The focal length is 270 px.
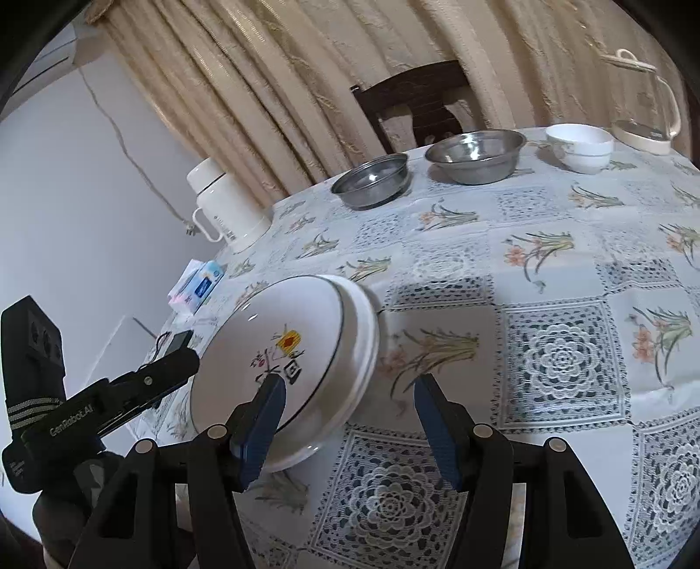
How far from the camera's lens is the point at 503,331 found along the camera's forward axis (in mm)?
179

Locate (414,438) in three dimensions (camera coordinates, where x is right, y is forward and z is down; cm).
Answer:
(4.1, 16.0, 8.6)

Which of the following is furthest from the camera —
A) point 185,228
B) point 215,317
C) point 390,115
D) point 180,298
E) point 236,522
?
point 185,228

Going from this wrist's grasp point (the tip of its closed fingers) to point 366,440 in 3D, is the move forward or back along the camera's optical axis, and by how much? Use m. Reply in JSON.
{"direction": "forward", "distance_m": 0.046}

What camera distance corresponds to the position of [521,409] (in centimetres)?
13.7

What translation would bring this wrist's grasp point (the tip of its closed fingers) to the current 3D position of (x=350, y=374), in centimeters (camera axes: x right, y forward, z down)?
(-0.3, 4.3, 0.6)

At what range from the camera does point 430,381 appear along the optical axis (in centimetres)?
10.8

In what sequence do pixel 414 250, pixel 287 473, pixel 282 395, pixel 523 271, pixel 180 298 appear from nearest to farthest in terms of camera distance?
pixel 282 395
pixel 287 473
pixel 523 271
pixel 414 250
pixel 180 298

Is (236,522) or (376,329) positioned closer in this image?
(236,522)

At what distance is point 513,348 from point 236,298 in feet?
1.40

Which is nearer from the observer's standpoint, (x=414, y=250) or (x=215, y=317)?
(x=414, y=250)

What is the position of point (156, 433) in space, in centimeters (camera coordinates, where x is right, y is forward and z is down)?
(-29.8, 29.7, 19.0)

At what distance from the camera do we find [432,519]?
0.12 meters

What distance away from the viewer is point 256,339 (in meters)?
0.28

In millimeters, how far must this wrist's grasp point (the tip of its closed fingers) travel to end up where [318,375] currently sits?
81

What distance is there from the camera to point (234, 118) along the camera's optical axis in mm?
771

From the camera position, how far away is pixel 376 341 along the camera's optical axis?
0.19m

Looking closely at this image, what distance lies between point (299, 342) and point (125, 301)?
1.03m

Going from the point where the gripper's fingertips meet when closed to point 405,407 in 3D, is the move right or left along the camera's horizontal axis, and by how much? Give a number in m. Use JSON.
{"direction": "right", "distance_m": 0.037}

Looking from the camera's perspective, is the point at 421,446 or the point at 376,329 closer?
the point at 421,446

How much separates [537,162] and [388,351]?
0.39m

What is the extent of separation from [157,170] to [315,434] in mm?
1335

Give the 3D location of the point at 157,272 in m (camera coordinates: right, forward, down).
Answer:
(-0.838, 0.935, -0.157)

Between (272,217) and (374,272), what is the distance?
0.51 metres

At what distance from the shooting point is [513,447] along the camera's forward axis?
0.223 ft

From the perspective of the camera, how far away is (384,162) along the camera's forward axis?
441 mm

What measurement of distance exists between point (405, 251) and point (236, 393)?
236 mm
